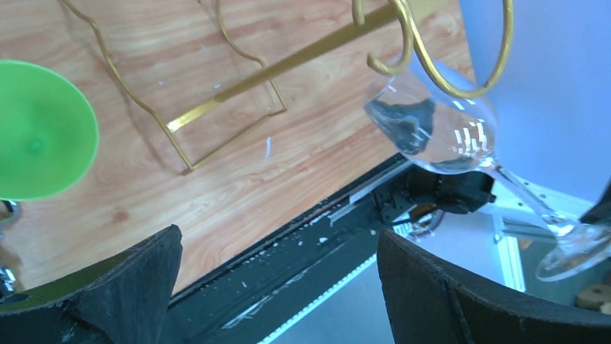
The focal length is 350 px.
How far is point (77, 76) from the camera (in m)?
0.357
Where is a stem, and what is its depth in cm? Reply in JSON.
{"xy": [560, 224], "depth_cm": 22.5}
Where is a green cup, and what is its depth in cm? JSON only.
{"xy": [17, 125], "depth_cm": 27.0}
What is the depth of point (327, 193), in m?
0.544
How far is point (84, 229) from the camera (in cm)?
36.8
